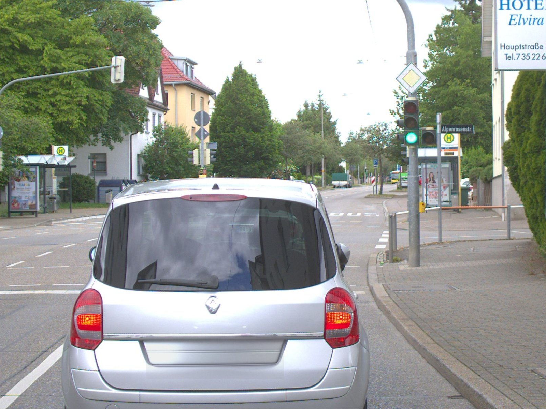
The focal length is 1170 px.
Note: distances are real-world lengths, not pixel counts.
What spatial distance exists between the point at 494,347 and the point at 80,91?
2067 inches

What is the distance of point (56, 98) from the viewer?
61429 millimetres

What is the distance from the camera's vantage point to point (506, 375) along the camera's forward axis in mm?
8892

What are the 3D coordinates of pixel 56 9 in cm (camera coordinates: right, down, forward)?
(-1170, -1050, 6304)

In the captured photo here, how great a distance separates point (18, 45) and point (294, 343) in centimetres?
5832

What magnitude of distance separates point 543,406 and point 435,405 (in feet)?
3.01

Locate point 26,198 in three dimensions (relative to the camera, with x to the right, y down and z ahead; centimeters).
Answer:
(-1112, -28, 5276)

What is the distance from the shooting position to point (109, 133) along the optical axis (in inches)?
3085

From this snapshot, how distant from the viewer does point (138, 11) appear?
223 ft

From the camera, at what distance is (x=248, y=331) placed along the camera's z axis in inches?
230

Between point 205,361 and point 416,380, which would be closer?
point 205,361

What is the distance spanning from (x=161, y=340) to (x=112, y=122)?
6323 centimetres

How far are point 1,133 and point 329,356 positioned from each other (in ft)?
146

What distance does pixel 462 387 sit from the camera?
8.79 metres

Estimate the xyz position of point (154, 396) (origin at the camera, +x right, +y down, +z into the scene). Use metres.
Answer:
(-0.59, 0.94, 5.77)

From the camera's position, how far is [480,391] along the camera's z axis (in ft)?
27.3

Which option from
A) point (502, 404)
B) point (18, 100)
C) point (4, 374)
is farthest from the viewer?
point (18, 100)

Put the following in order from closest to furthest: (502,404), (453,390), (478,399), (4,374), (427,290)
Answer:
(502,404), (478,399), (453,390), (4,374), (427,290)

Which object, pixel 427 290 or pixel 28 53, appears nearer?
pixel 427 290

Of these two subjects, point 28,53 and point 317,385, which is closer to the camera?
point 317,385

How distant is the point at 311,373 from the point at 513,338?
565 cm

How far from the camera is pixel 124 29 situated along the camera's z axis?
2789 inches

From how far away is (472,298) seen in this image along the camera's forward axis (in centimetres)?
1481
